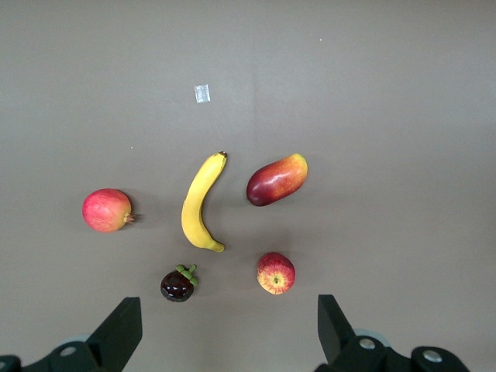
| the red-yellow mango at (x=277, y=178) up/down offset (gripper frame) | 5.0 cm up. |
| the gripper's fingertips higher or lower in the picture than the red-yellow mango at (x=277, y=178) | Lower. |
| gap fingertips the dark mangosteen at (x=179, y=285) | 41.8 cm. |
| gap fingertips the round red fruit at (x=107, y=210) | 41.4 cm. |
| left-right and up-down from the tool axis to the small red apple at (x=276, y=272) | 5.6 cm right / 11.8 cm down. |
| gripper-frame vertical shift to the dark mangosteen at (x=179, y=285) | 14.7 cm down. |
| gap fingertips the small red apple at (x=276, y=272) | 38.4 cm. |
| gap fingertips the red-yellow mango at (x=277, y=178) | 35.8 cm. |
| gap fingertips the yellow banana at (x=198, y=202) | 39.0 cm. |
